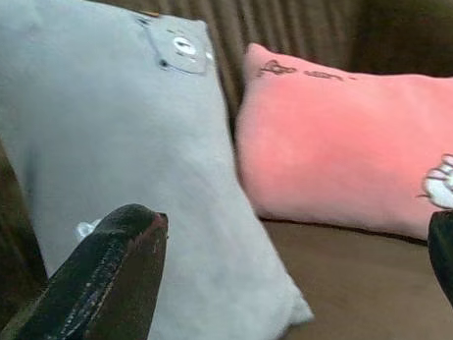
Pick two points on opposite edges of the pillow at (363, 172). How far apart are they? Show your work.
Actual size: about 21.5 cm
Endpoints: (357, 227), (376, 76)
Size in the image = sqrt((376 - 357)^2 + (227 - 76)^2) = 152 px
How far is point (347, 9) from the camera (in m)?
0.652
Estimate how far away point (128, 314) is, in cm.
7.5
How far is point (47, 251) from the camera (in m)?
0.351
